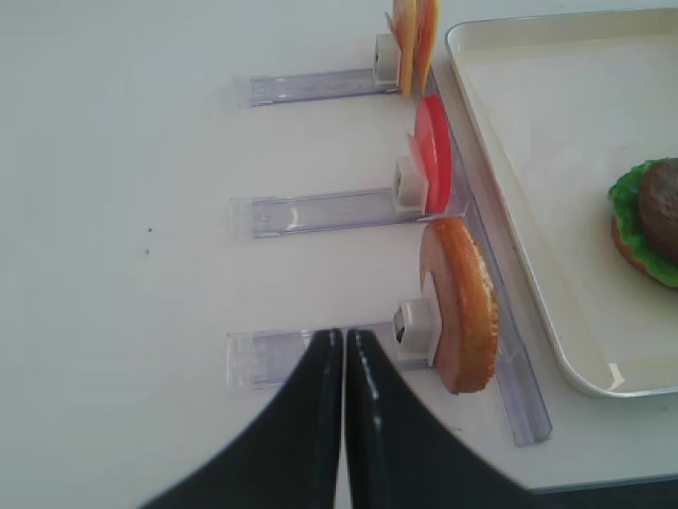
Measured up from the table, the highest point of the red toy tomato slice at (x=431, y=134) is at eight centimetres.
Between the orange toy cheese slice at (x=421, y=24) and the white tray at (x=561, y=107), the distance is fifteen centimetres.
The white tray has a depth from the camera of forty-six centimetres.
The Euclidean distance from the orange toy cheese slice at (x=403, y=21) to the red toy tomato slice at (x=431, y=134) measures fourteen centimetres.
